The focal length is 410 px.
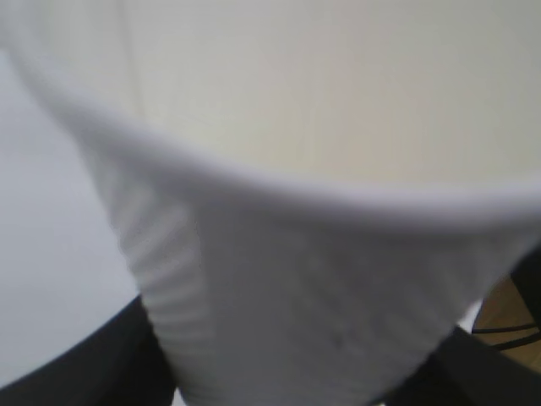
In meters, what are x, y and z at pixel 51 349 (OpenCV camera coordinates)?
(-0.124, 0.091, 0.238)

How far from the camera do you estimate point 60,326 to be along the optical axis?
249mm

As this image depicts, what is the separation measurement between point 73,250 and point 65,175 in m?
0.092

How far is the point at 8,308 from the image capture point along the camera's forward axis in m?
0.256

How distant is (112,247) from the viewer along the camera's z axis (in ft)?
0.984

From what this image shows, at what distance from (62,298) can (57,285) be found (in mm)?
12

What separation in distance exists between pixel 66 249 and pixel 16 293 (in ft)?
0.136

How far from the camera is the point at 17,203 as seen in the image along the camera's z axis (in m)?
0.327

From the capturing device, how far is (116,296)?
268 mm

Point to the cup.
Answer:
(304, 287)

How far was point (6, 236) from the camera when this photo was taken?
0.989ft

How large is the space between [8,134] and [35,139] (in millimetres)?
23

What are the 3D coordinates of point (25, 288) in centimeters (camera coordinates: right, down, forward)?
(-15.7, 6.3, 26.9)

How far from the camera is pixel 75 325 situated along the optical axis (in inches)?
9.84

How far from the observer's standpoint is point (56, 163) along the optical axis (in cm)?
36.9
